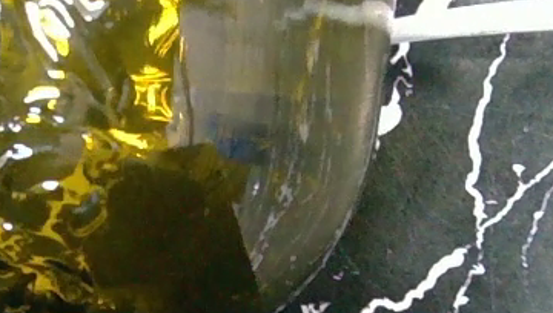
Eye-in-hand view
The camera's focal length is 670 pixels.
What's the difference between how far point <478, 141> is and how far point <212, 306> is from the camera? -> 43mm
what is distance of point <268, 207> to the camera -> 81mm
Estimate the camera's range to point <472, 5>. -> 125mm
Please report the distance between the lens and point <516, 56>. -> 123mm
Determine the distance from point <472, 5> to point <212, 306>. -> 73mm
